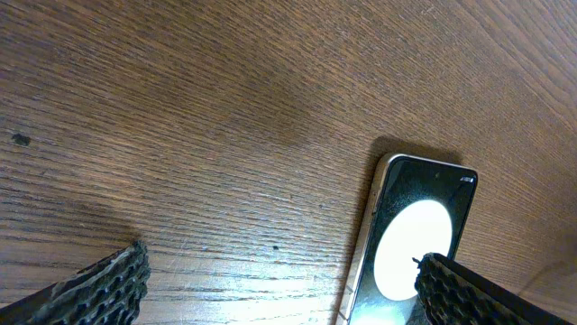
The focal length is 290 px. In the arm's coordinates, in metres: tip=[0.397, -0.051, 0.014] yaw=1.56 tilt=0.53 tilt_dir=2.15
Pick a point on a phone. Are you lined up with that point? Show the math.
Phone: at (421, 192)
Going straight down, the gripper lands at: (257, 234)
Error right in the picture ~ 0.085 m
Error up in the picture ~ 0.011 m
Picture right, in the arm's axes = (cos(yaw), sin(yaw)) = (cos(1.56), sin(1.56)) = (0.011, 1.000)
Picture up, in the arm's axes = (-sin(yaw), cos(yaw)) = (-1.000, 0.011)
Move = error right * picture right + error up * picture up = 0.085 * (0.011, 1.000) + 0.011 * (-1.000, 0.011) = (-0.010, 0.085) m
Target = tip + move = (0.397, -0.051) + (-0.010, 0.085) = (0.387, 0.034) m
Distance to move = sqrt((-0.010)**2 + 0.085**2) = 0.086 m
Lined up (within 0.02 m)? 0.086 >= 0.02, so no
